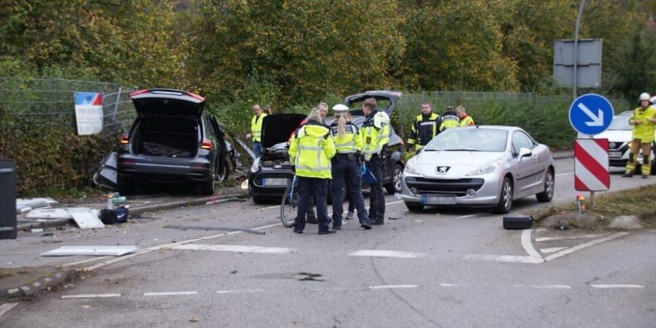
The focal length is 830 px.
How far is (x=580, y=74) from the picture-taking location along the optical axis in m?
30.7

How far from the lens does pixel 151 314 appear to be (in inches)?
275

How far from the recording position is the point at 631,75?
146 ft

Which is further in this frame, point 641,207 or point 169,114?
point 169,114

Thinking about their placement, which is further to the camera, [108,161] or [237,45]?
[237,45]

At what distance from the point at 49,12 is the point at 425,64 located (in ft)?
76.6

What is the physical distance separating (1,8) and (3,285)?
1454 centimetres

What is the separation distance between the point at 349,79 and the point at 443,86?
1041 centimetres

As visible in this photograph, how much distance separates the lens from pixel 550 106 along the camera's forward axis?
3625 cm

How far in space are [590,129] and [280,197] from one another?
6.03m

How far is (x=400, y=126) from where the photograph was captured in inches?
1048

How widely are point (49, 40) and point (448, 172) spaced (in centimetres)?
1198

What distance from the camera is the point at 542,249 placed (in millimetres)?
10203

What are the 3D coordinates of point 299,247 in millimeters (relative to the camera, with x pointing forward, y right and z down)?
(10562, -359, 1073)

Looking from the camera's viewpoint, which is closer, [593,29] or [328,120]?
[328,120]

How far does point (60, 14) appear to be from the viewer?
2119cm

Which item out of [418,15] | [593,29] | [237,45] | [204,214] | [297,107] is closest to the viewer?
[204,214]

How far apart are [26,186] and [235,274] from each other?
25.3ft

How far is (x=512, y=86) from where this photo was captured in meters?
44.1

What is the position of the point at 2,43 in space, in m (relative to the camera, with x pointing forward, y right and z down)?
(20.12, -7.94, -2.94)

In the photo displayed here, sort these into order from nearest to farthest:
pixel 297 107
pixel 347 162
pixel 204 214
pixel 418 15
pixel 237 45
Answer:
pixel 347 162, pixel 204 214, pixel 297 107, pixel 237 45, pixel 418 15

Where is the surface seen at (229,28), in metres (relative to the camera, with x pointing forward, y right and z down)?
(29.77, -3.55, -4.90)

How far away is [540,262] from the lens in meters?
9.41
